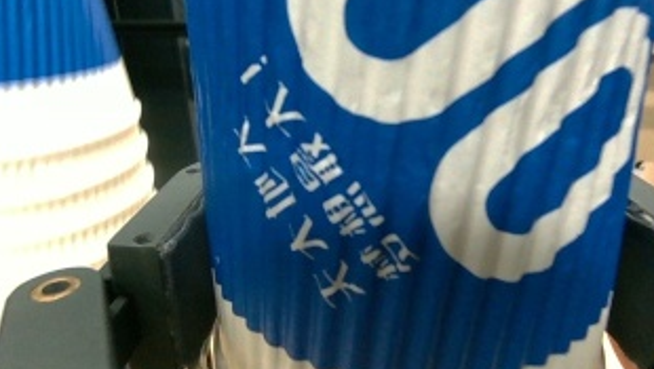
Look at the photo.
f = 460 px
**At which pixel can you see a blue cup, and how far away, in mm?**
(420, 161), 48 millimeters

